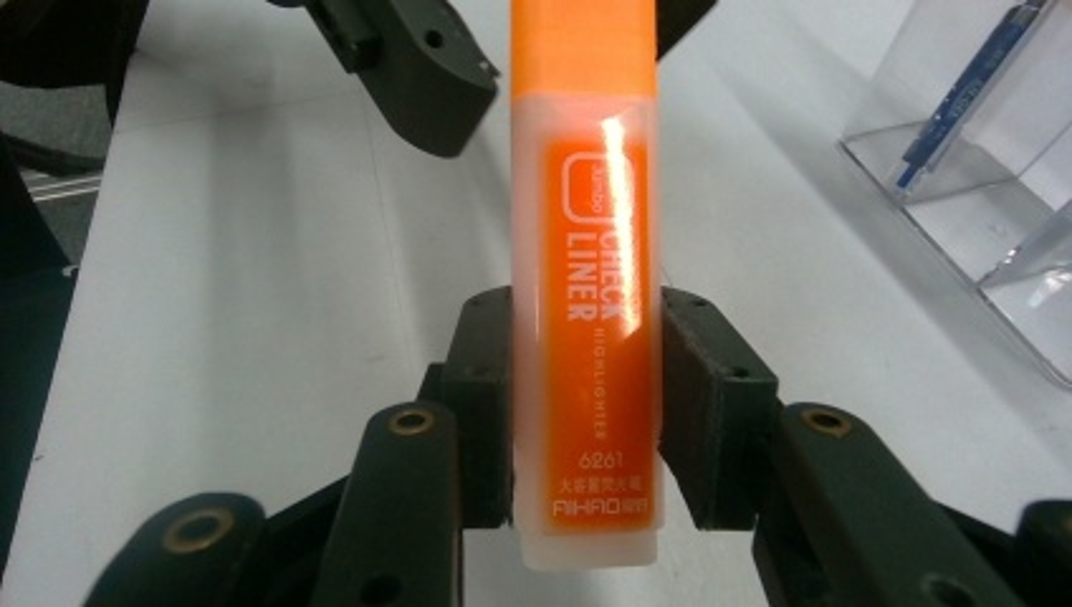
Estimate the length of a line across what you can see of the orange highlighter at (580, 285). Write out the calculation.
Physical span ≈ 2.2 cm
Endpoints: (514, 285), (658, 285)
Span in the image = 658 − 514 = 144 px
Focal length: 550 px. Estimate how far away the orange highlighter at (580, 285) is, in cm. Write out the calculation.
Distance from the camera = focal length × physical span / span in the image = 550 × 2.2 / 144 = 8.4 cm
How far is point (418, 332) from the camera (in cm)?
18.1
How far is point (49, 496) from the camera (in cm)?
15.0
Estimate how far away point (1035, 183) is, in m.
0.207
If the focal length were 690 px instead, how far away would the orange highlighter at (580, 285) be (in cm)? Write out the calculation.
Distance from the camera = focal length × physical span / span in the image = 690 × 2.2 / 144 = 10.5 cm
